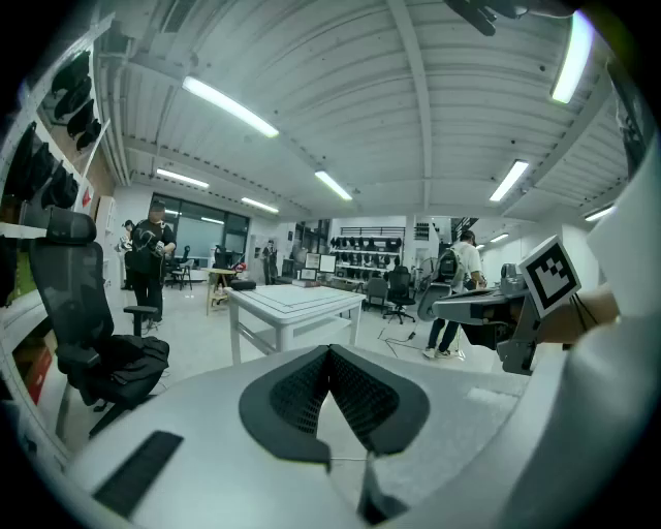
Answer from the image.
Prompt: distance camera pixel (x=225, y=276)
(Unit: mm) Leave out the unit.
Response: 2474

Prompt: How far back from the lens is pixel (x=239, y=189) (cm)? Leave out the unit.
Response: 375.0

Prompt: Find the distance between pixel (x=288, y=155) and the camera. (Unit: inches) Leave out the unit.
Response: 96.1

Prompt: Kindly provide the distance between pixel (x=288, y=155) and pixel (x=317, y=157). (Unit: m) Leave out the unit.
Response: 0.530

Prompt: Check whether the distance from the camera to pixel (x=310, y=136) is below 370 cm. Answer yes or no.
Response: yes

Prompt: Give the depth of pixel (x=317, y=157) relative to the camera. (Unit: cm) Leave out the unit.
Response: 247.8

